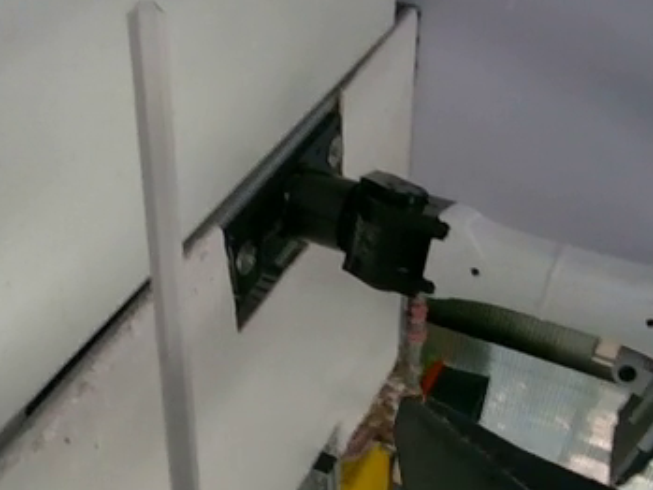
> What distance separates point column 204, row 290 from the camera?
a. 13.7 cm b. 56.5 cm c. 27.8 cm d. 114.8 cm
b
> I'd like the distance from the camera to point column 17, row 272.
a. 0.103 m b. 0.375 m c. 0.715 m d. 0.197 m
b
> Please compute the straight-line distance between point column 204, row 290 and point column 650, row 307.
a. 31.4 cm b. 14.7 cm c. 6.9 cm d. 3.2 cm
a
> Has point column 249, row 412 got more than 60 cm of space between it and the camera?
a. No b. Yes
b
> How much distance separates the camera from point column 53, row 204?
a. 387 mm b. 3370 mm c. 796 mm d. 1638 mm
a
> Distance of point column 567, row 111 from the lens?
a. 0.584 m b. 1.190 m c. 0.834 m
c
